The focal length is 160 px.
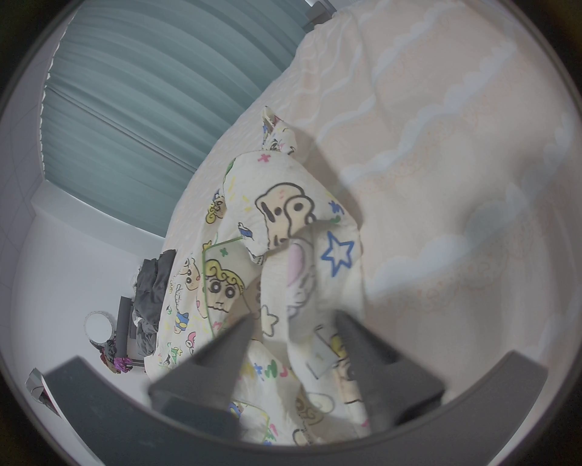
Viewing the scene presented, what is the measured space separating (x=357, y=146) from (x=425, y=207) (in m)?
0.079

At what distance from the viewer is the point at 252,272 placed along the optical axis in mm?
138

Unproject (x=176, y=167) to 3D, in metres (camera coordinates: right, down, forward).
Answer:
(-1.201, -0.682, 1.350)

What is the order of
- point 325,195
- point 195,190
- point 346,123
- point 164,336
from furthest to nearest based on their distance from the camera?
1. point 195,190
2. point 164,336
3. point 346,123
4. point 325,195

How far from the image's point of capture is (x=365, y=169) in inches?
4.12

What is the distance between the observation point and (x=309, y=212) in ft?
0.273

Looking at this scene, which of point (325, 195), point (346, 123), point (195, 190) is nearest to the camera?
point (325, 195)

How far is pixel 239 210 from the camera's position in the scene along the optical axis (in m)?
0.109

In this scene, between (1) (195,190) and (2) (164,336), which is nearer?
(2) (164,336)

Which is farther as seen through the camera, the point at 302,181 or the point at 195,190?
the point at 195,190

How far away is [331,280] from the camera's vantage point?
0.087 metres

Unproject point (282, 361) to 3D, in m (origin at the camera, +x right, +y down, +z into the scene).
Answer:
(-0.005, 0.086, 0.088)

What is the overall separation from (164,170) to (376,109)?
1.974 meters

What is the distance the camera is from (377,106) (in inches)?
4.33

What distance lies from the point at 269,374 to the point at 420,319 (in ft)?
0.293

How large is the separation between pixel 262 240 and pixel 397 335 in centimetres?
9.7

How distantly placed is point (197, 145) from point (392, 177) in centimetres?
169.4

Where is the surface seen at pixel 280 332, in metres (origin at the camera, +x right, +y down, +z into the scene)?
(-0.007, 0.068, 0.097)

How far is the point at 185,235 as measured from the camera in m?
0.470

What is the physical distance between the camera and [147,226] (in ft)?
6.372

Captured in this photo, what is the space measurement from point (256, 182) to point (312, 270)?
6.3cm

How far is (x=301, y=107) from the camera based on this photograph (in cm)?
21.9
